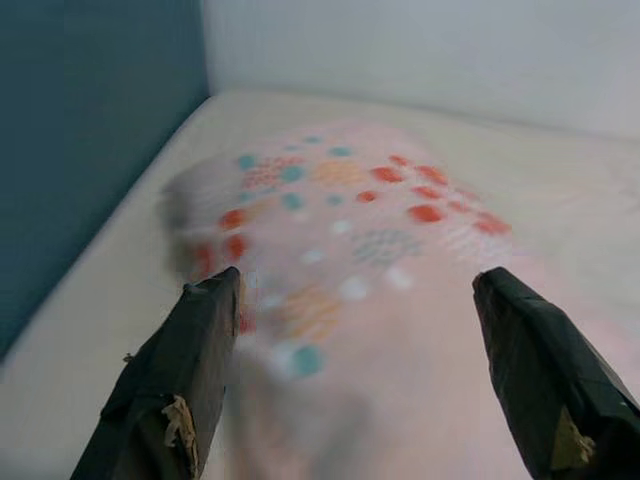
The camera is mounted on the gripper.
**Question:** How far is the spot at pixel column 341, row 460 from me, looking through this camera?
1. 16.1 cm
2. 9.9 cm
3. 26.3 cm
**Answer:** 3.

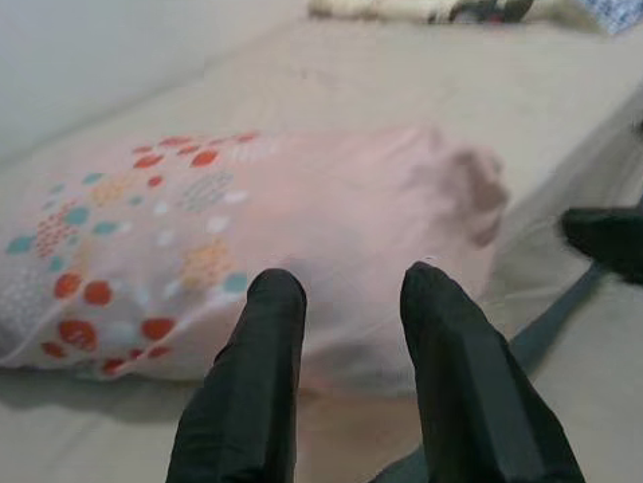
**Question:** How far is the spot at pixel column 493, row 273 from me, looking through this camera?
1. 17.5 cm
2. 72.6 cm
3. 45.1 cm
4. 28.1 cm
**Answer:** 2.

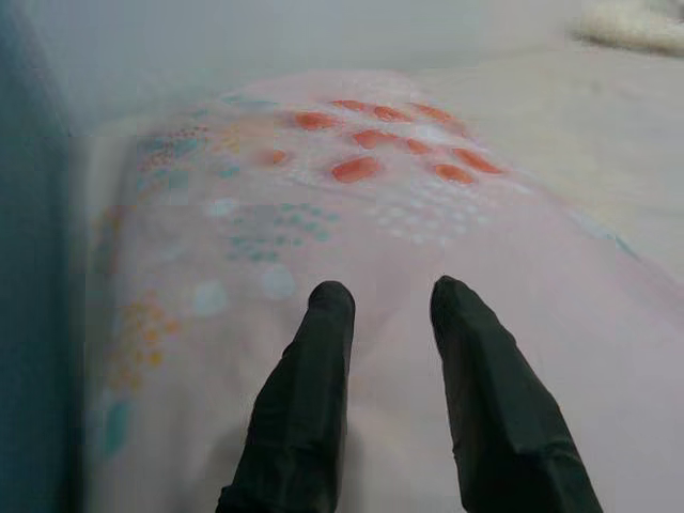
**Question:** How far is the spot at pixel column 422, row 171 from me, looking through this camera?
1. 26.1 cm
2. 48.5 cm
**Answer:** 1.

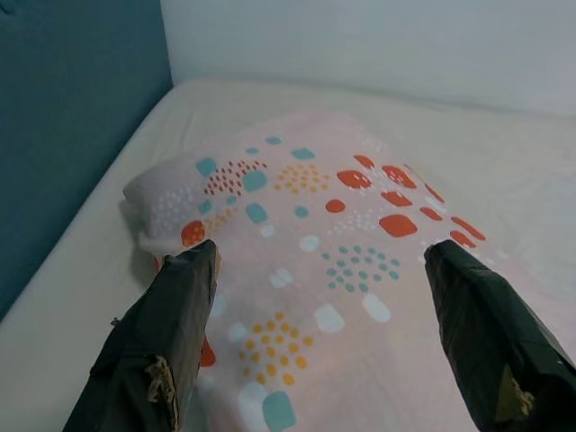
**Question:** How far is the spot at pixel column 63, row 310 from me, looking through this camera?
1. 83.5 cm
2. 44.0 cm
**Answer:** 2.

